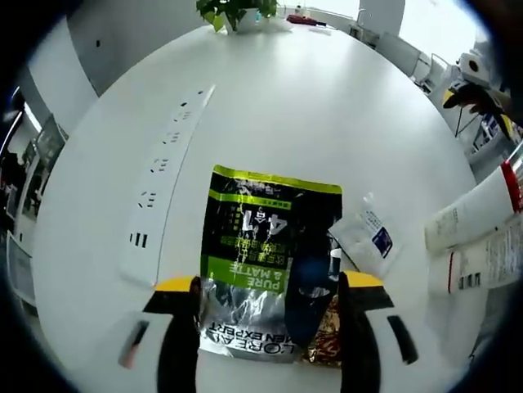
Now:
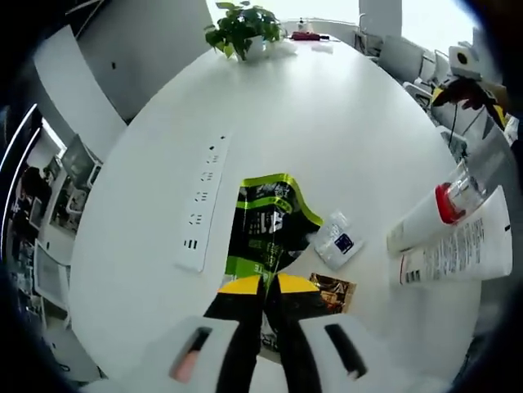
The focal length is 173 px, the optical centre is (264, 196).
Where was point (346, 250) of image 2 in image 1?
[386, 252]
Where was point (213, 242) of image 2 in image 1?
[171, 239]
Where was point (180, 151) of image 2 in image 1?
[144, 113]
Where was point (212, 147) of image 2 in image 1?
[184, 104]
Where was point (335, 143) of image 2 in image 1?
[350, 109]
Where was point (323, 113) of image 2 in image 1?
[330, 78]
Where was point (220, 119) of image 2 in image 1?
[199, 77]
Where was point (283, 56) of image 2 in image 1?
[276, 32]
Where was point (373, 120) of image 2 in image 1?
[385, 96]
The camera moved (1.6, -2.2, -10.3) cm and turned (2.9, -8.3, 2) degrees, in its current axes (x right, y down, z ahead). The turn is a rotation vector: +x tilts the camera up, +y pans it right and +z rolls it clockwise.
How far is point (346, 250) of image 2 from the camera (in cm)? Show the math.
Match in image 1: (386, 252)
Lens distortion: too large to triangulate
Depth by eye ≈ 20.3 cm
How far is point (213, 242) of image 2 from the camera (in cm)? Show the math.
Match in image 1: (171, 239)
Lens distortion: too large to triangulate
Depth by eye ≈ 24.2 cm
